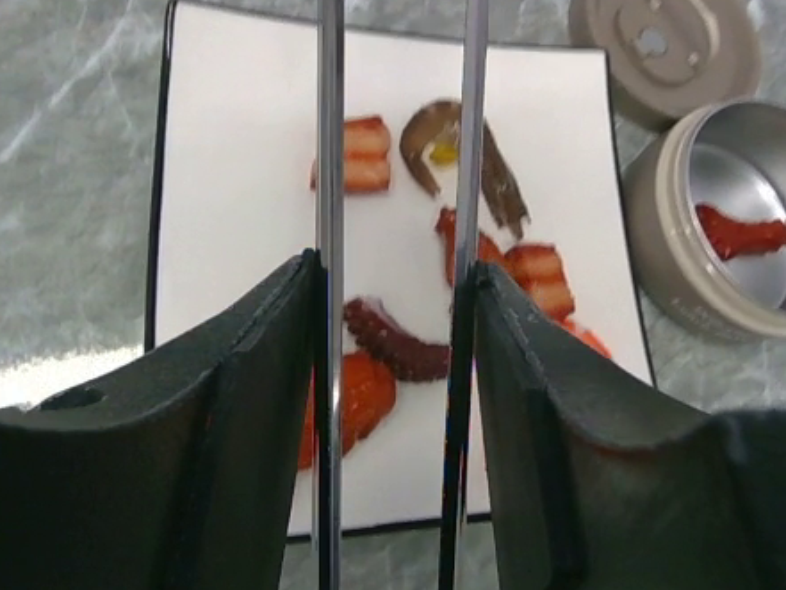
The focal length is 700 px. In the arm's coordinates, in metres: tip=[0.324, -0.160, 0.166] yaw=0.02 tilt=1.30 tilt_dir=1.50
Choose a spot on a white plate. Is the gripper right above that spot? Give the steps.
White plate: at (239, 152)
Where the gripper would land: (289, 373)
Offset right in the image ≈ -0.031 m
Offset up in the image ≈ 0.087 m
Image right, in the arm's axes = (cos(yaw), sin(yaw)) = (cos(0.02), sin(0.02)) = (1.000, 0.020)
Image up, in the arm's axes = (-sin(yaw), cos(yaw)) = (-0.020, 1.000)
Move = offset right × image right + offset up × image up = -0.031 × (1.000, 0.020) + 0.087 × (-0.020, 1.000) = (-0.033, 0.086) m
Goal = tip + move = (0.324, -0.160) + (-0.033, 0.086) = (0.291, -0.074) m
Distance to move = √((-0.033)² + 0.086²) = 0.092 m
Lined up (within 0.02 m)? 0.092 ≥ 0.02, so no
